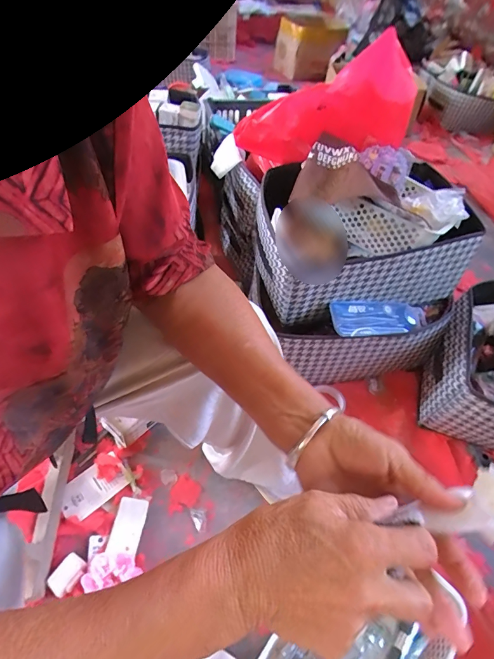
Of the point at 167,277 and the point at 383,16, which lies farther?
the point at 383,16

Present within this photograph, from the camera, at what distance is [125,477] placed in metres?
0.715

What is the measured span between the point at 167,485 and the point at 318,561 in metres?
0.576

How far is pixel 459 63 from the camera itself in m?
1.815

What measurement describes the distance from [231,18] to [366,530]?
2.910 meters

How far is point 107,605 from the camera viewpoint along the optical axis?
197 millimetres

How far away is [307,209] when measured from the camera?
0.706 meters

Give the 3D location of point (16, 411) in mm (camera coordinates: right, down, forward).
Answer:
(-153, 54, 254)

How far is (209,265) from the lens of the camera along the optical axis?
0.355m

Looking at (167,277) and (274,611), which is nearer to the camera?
(274,611)

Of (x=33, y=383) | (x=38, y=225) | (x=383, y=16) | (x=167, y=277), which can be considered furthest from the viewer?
(x=383, y=16)

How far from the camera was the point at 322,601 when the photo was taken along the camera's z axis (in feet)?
0.660

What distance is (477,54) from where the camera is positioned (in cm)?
202.7

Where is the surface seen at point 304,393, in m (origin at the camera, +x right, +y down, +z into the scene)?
(0.047, 0.052, 0.310)

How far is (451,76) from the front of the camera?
1.824m

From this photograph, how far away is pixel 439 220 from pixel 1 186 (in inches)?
28.20

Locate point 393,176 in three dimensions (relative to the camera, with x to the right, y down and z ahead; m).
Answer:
(0.310, -0.322, 0.807)

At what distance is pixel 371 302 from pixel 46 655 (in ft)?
2.370

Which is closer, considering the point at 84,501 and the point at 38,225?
the point at 38,225

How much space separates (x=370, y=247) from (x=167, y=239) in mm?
546

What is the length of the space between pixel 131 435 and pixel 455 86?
2294 millimetres

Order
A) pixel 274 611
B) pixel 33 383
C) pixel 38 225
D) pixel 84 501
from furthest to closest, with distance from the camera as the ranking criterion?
pixel 84 501 > pixel 33 383 > pixel 274 611 > pixel 38 225

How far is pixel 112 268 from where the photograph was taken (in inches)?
10.36
